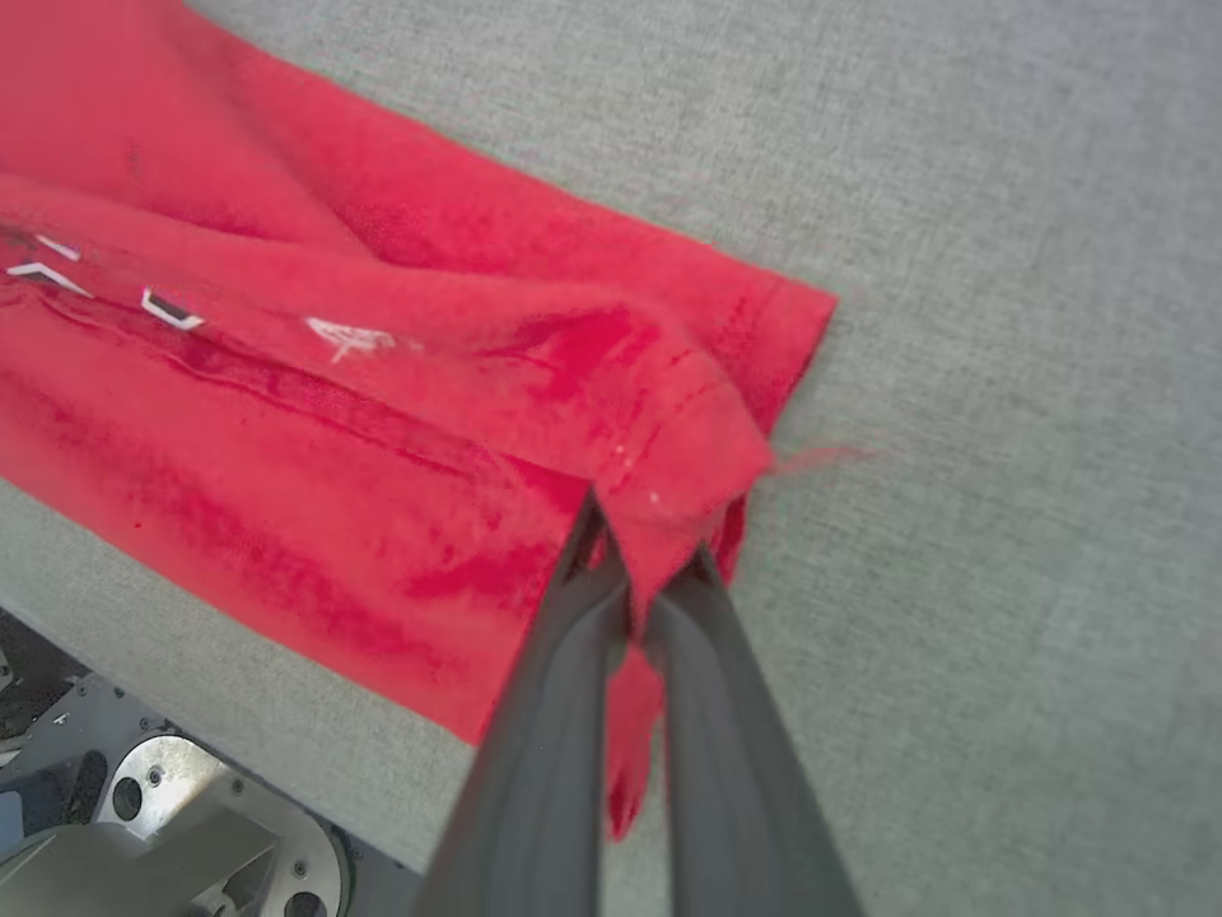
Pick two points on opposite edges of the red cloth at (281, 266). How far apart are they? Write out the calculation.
True span ≈ 13.6 cm
Edge pixels: (148, 563), (357, 98)
Span in pixels = √((357 - 148)² + (563 - 98)²) = 510 px
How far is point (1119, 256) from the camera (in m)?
0.13
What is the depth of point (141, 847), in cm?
33.2
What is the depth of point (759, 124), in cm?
14.3
